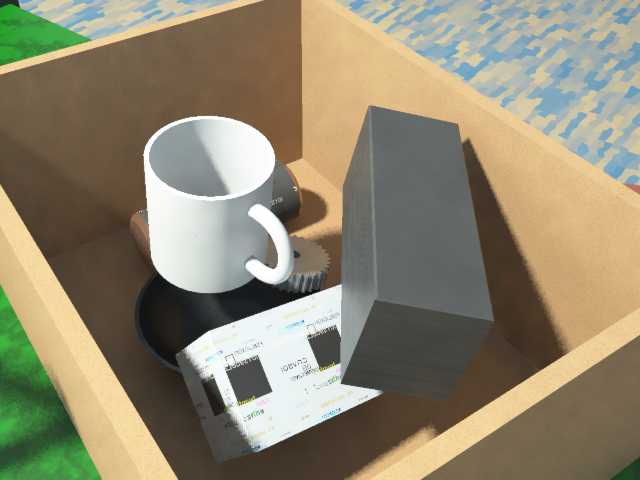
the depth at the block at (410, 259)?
0.387m.
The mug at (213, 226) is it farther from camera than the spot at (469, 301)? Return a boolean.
True
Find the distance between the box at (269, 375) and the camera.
0.422m.
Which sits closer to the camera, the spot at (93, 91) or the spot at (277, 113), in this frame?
The spot at (93, 91).
